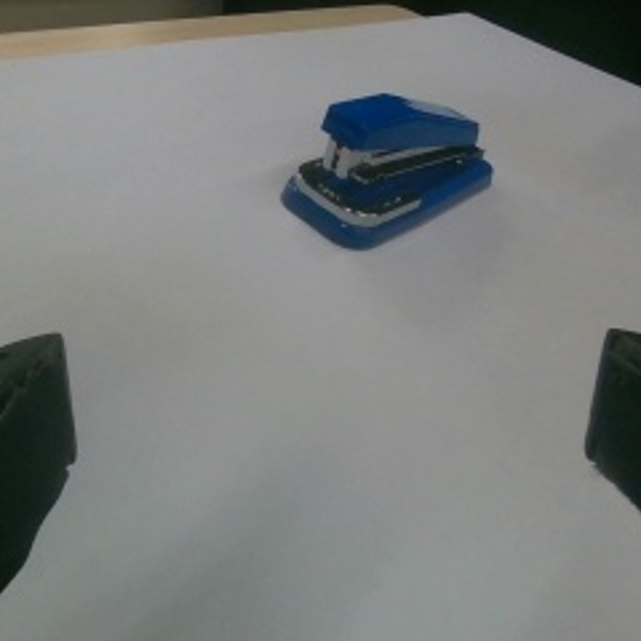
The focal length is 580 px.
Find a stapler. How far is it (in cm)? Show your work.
Location: (399, 166)
Endpoints: (349, 102), (411, 227)
Span in the image = sqrt((411 - 349)^2 + (227 - 102)^2) = 140 px
True span ≈ 6.8 cm
Distance from the camera = focal length * true span / span in the image = 580 * 6.8 / 140 = 28.2 cm
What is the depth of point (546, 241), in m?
0.313
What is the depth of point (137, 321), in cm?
21.8
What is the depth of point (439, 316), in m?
0.251
